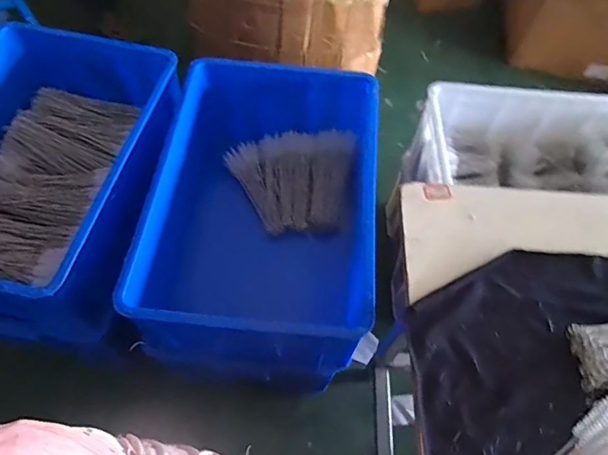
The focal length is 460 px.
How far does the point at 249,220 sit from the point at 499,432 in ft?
2.31

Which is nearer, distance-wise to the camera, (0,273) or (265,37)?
(0,273)

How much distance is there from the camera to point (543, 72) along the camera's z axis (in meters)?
1.82

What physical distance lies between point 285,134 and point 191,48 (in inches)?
19.49

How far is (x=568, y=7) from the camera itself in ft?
5.24

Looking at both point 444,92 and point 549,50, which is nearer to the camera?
point 444,92

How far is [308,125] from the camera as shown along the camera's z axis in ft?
3.65

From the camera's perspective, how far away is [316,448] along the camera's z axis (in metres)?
1.07

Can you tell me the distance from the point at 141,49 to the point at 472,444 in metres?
1.06

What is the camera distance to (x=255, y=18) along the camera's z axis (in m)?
1.24

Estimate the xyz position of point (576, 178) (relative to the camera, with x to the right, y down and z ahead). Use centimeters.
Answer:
(62.1, -11.2, 103.7)

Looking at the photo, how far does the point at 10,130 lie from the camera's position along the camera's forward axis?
3.269 ft

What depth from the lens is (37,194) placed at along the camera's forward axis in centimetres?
94.9

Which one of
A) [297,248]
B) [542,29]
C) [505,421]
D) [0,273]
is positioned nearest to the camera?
[505,421]

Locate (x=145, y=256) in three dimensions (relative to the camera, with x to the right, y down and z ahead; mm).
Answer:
(-275, 50, 792)

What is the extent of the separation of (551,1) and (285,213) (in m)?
1.31

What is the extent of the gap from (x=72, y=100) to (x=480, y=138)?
0.96 meters

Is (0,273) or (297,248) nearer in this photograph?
(0,273)

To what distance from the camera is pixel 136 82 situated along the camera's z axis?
1.12 m

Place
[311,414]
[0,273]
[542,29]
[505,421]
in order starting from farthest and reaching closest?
[542,29] → [311,414] → [0,273] → [505,421]

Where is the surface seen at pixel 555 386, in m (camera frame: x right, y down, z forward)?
(0.275, 0.174, 0.499)

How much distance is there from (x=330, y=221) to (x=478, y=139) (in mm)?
396

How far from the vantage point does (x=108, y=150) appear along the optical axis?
105.0cm
